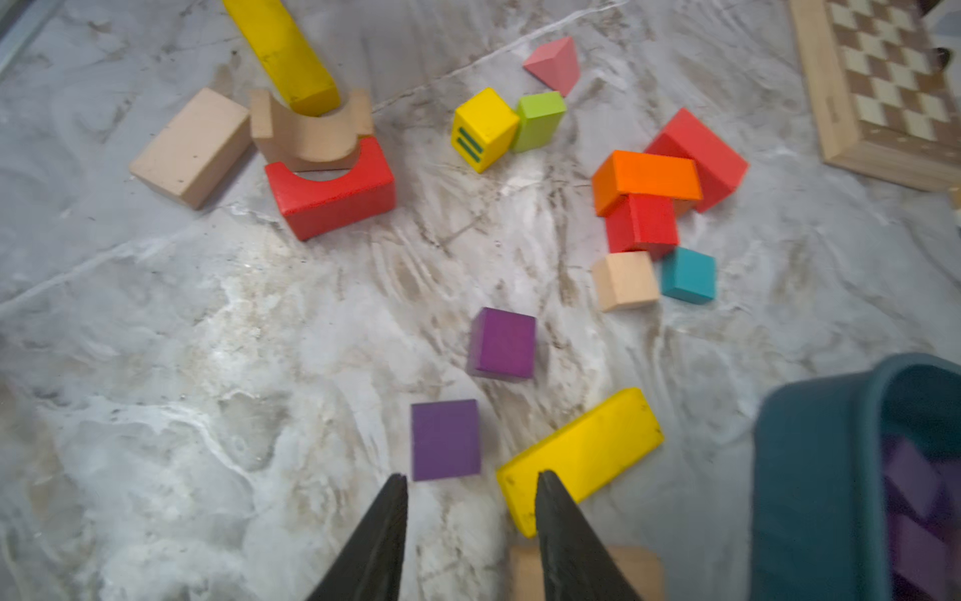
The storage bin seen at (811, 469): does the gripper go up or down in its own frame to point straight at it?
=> It's down.
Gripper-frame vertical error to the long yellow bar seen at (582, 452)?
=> Go 0.054 metres down.
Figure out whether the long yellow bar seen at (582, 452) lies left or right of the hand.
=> The long yellow bar seen at (582, 452)? right.
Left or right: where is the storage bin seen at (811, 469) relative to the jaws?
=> Right for the storage bin seen at (811, 469).
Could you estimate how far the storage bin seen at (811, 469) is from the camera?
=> It's 0.169 metres away.
